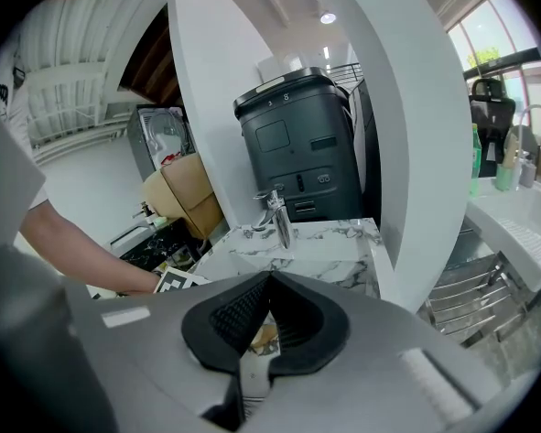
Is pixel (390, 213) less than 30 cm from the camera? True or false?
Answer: False.
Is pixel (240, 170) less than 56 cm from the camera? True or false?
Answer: False.
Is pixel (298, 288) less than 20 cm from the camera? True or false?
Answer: True.
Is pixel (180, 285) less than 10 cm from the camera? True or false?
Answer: False.
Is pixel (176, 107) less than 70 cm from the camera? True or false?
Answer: False.
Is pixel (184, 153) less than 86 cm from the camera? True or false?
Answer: False.
